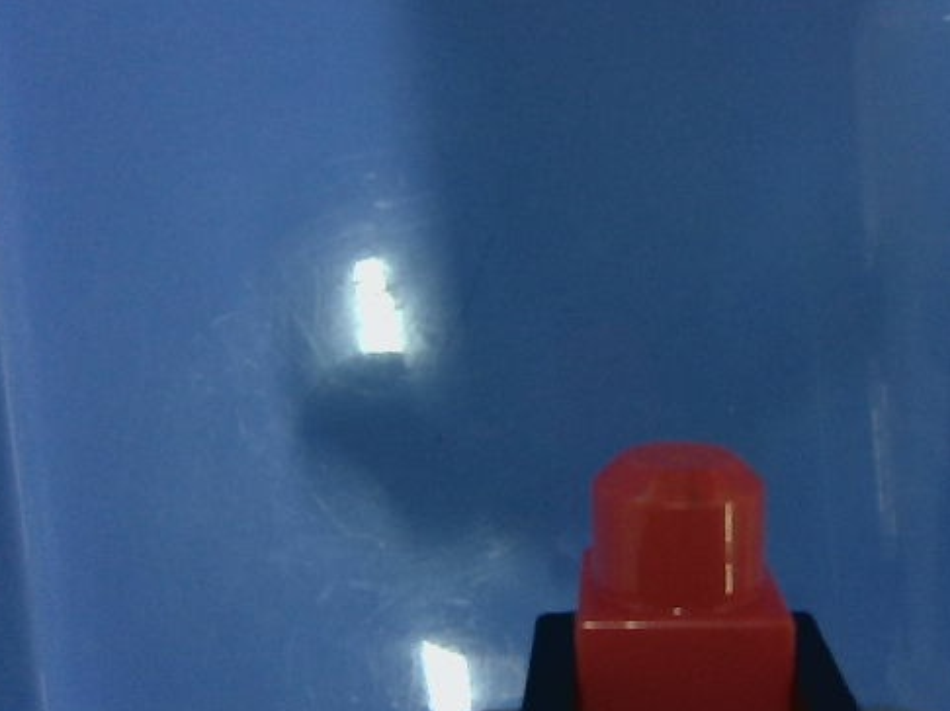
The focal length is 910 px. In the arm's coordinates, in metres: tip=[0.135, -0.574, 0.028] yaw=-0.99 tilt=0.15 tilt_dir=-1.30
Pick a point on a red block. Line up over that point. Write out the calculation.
Red block: pixel (681, 653)
Where the gripper would land: (640, 589)
Error right in the picture ~ -0.005 m (measured parallel to the ground, though from here the point appears right of the landing spot)
Error up in the picture ~ 0.018 m (measured parallel to the ground, though from here the point appears below the landing spot)
Picture right, in the arm's axes = (cos(yaw), sin(yaw)) = (cos(-0.99), sin(-0.99)) = (0.549, -0.836)
Picture up, in the arm's axes = (-sin(yaw), cos(yaw)) = (0.836, 0.549)
Move = error right * picture right + error up * picture up = -0.005 * (0.549, -0.836) + 0.018 * (0.836, 0.549) = (0.012, 0.014) m
New position = tip + move = (0.135, -0.574) + (0.012, 0.014) = (0.147, -0.560) m
Distance to move = sqrt(0.012**2 + 0.014**2) = 0.018 m
Lined up before the move (within 0.02 m)? 0.018 < 0.02, so yes
